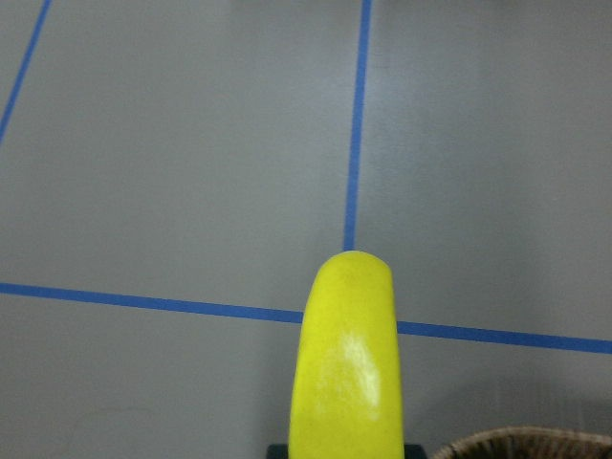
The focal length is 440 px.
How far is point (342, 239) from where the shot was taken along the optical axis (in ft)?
1.329

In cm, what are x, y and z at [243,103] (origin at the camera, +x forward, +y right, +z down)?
(47.1, -6.7, -13.2)

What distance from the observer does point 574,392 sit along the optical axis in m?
0.335

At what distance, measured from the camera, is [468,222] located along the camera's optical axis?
15.33 inches

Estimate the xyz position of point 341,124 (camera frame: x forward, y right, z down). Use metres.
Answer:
(0.442, 0.036, -0.103)

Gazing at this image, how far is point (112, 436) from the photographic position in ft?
1.271

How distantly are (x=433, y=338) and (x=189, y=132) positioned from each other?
1.046 feet

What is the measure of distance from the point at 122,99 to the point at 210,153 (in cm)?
13.6

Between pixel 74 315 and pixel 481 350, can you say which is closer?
pixel 481 350

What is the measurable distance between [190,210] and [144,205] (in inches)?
2.04

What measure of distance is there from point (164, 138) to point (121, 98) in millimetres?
83

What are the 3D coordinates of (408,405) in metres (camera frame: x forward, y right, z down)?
(0.353, 0.082, 0.143)

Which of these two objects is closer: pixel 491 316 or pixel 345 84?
pixel 491 316

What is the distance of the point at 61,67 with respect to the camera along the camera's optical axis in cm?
53.4

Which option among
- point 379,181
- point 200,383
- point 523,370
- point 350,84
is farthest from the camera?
point 350,84

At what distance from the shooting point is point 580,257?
0.364m

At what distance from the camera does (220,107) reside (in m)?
0.474

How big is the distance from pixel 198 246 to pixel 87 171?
0.535 feet

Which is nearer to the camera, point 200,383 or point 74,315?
point 200,383

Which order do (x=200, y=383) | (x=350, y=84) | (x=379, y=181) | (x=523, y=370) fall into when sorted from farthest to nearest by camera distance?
(x=350, y=84) > (x=379, y=181) > (x=200, y=383) > (x=523, y=370)

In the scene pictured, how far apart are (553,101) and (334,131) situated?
0.674 ft

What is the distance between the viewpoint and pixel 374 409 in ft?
0.475

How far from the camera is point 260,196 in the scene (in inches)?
17.06
